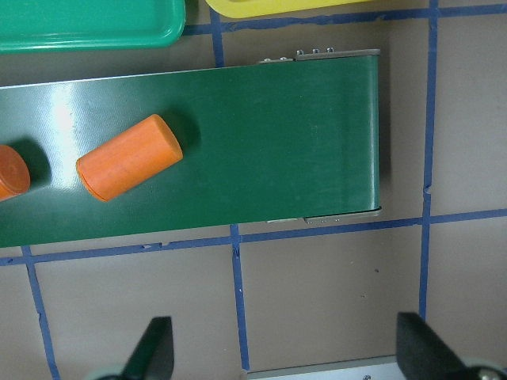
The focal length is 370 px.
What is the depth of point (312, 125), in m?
0.351
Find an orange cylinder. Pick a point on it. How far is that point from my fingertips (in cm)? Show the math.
Where the fingertips would meet: at (282, 322), depth ≈ 16.0 cm
Orange cylinder: at (145, 150), depth ≈ 32.3 cm
Forward = object depth − fingertip depth = 32.3 − 16.0 = 16.3 cm
Right of the fingertips ≈ -10.8 cm
Down from the fingertips ≈ -9.3 cm
Distance = √(forward² + right² + down²) = √(16.3² + (-10.8)² + (-9.3)²) = 21.7 cm
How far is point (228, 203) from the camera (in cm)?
36.3
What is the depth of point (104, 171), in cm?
32.3
